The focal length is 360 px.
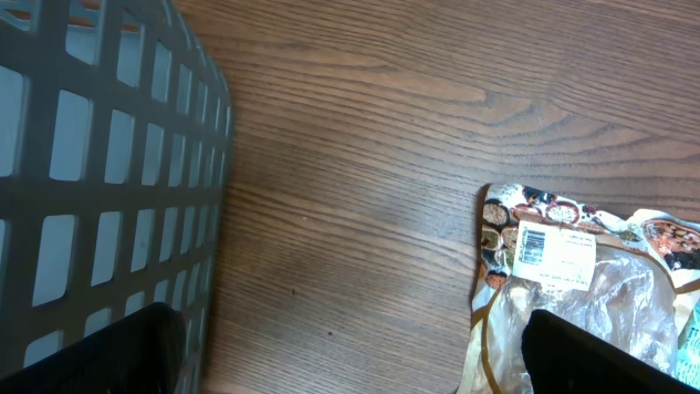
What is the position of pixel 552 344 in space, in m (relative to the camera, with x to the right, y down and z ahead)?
(0.047, 0.034, 0.083)

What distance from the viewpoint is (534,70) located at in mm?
286

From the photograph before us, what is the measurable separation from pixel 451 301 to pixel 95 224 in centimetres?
24.8

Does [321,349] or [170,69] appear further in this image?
[321,349]

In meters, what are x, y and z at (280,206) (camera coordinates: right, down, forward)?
(-0.057, 0.008, 0.297)

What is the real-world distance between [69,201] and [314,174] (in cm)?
19.8

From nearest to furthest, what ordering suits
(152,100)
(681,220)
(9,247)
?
(9,247) → (152,100) → (681,220)

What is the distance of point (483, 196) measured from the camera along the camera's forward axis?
0.286 metres

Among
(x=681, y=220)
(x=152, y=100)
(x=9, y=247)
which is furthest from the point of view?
(x=681, y=220)

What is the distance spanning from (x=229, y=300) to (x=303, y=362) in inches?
3.14

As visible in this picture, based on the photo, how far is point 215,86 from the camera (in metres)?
0.236

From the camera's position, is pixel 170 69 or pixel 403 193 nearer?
pixel 170 69

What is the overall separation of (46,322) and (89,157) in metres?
0.050

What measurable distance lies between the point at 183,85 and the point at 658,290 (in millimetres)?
318

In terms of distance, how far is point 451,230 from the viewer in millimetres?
287

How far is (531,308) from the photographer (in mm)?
252

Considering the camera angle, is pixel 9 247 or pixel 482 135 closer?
pixel 9 247

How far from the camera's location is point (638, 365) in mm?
65

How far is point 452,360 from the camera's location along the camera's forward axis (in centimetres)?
28.6

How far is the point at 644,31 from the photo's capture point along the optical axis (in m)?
0.281

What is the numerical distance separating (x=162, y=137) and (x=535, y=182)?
0.863 ft

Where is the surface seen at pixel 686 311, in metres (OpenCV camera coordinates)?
(0.230, 0.078, 0.243)

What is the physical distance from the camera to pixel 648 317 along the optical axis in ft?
0.777
